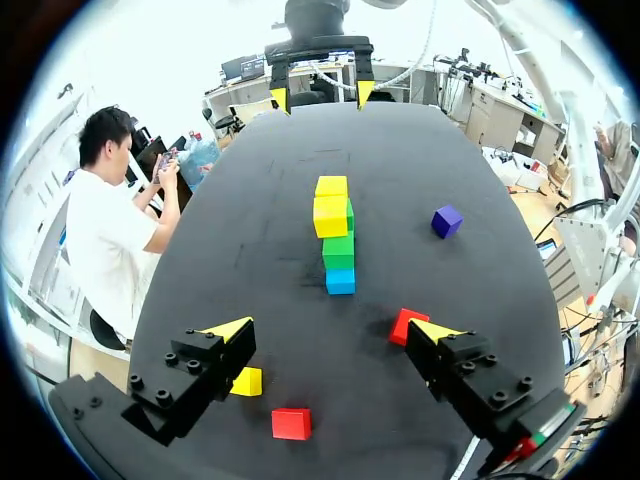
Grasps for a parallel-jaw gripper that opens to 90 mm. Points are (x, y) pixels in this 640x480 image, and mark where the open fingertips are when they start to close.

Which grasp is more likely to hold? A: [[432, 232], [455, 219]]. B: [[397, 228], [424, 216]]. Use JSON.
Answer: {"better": "A", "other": "misses"}

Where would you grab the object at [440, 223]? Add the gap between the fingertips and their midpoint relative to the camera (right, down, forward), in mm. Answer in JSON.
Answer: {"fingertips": [[422, 214], [459, 242]], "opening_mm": 69, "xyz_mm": [158, -23, 268]}

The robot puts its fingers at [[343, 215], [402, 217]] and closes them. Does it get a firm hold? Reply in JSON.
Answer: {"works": false, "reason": "finger_hits_object"}

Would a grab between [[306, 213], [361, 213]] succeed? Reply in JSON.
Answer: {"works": true}

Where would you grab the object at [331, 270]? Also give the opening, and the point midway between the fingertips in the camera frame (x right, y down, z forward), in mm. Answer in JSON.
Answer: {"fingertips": [[308, 230], [363, 226]], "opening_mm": 58, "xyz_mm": [6, -17, 220]}

